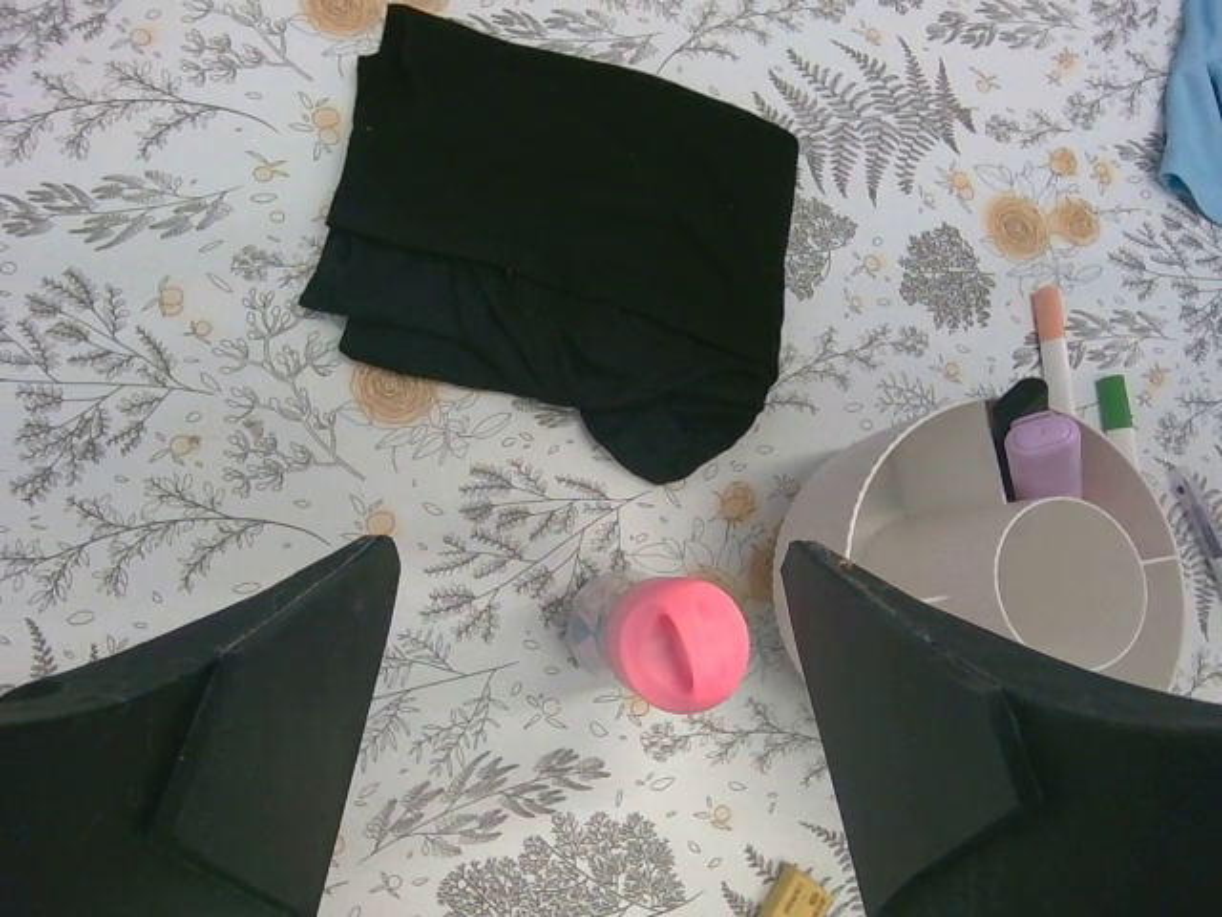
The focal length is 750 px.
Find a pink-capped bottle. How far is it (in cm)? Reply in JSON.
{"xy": [673, 639], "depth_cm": 22.2}
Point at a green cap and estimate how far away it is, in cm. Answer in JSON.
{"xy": [1114, 392], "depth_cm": 41.2}
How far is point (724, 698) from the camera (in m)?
0.228
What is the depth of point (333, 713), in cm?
11.7
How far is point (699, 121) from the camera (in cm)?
38.1
